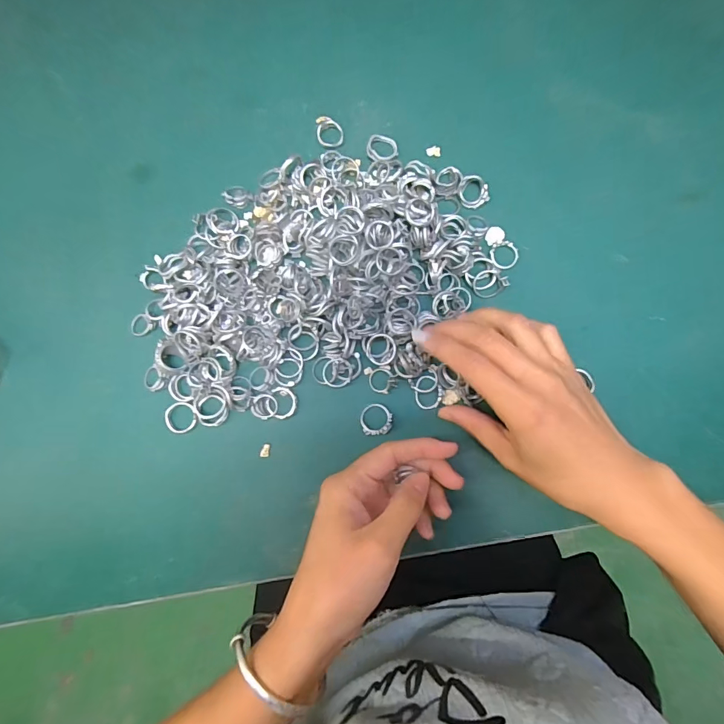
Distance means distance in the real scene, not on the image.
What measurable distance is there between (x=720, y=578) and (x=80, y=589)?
39.1 cm

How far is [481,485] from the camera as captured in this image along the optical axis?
33.7 centimetres

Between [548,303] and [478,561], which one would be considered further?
[478,561]

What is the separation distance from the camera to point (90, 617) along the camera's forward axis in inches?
40.78

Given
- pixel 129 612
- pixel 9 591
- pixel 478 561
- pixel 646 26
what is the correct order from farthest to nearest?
pixel 129 612
pixel 478 561
pixel 646 26
pixel 9 591

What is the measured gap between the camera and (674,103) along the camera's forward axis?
12.52 inches

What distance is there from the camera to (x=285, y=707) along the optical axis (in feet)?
0.715

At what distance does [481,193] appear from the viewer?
31.4 cm

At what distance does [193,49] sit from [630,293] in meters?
0.380

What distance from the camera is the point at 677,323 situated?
0.297m

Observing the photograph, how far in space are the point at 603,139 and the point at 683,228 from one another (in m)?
0.086

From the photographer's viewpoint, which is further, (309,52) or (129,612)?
(129,612)

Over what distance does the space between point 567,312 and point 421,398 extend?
120 mm

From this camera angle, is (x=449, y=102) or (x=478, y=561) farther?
(x=478, y=561)

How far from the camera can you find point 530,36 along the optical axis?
329 mm

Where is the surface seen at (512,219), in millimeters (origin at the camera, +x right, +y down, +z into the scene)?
(110, -104, 311)

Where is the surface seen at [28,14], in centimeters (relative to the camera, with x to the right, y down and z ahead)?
(-26.9, -28.0, 34.5)

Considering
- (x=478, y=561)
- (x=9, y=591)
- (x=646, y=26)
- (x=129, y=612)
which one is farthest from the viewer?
(x=129, y=612)

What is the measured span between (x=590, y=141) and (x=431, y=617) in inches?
15.40

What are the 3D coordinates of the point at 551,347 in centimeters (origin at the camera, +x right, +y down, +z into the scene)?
(11.5, -0.9, 25.9)

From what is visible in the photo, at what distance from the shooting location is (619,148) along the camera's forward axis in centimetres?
31.4

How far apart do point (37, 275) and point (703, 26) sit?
0.539 meters

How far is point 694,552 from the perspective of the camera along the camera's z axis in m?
0.230
